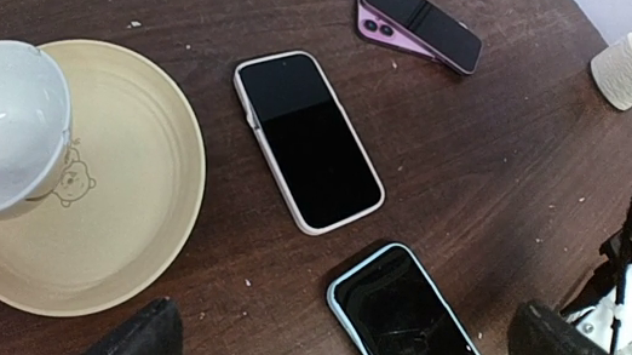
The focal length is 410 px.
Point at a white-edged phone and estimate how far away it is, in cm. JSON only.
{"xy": [329, 184], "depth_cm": 30.6}
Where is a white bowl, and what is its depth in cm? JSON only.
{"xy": [7, 96], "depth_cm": 21.3}
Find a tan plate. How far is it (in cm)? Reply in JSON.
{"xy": [115, 223], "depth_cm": 23.9}
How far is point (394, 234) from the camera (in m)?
0.32
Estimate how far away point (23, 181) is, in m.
0.21
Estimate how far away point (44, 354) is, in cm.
18.2
